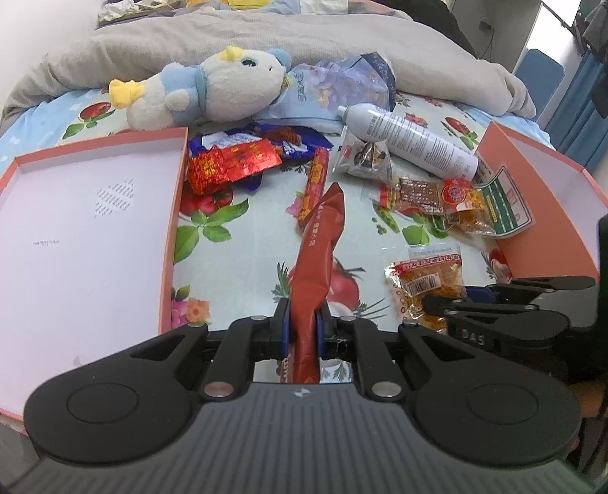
Input: For this image, determine the depth of the point at (408, 360). In m, please.
Output: 0.080
Input: How far from the camera would you say the point at (535, 216) is? In m, please.
Output: 0.259
Input: The point at (148, 56) vs the point at (198, 182), which is nearer the lens?
Output: point at (198, 182)
